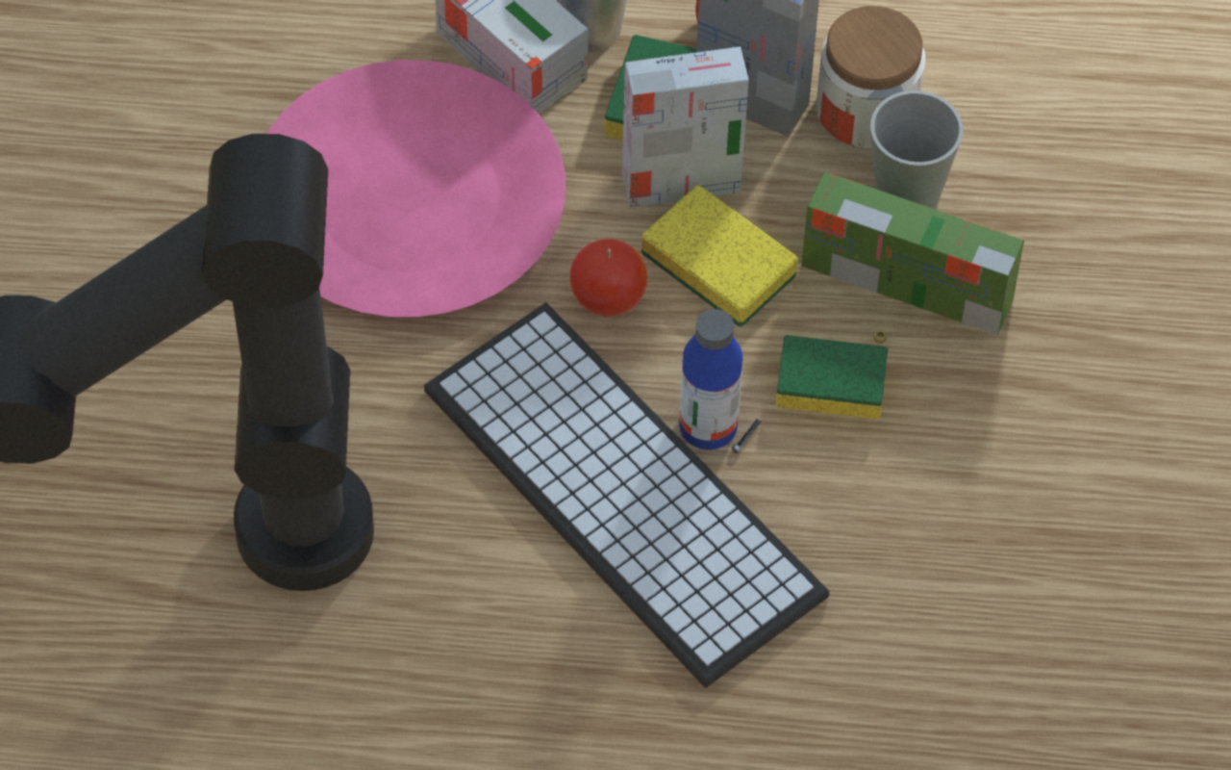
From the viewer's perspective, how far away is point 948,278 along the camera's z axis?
311.8 cm

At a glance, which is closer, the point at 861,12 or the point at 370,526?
the point at 370,526

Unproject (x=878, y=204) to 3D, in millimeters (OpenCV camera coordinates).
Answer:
(217, -149, 3118)

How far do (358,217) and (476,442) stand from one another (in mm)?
250

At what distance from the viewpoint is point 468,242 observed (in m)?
3.195

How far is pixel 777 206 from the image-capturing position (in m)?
3.224

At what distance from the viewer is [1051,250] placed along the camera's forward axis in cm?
320.4

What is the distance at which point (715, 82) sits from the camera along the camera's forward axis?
10.152ft

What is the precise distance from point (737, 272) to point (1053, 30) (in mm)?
400

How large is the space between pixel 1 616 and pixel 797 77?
0.808 meters

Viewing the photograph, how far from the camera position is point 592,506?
9.992 ft

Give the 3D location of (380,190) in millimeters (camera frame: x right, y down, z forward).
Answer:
(-201, -166, 3223)

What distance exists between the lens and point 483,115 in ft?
10.687

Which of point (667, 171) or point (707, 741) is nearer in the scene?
point (707, 741)

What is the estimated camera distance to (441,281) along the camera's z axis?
10.389ft

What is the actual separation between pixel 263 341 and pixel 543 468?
384 mm

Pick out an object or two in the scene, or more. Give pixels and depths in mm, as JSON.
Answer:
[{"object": "cup", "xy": [915, 145], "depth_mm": 3216}, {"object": "sponge", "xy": [832, 376], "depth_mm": 3100}]
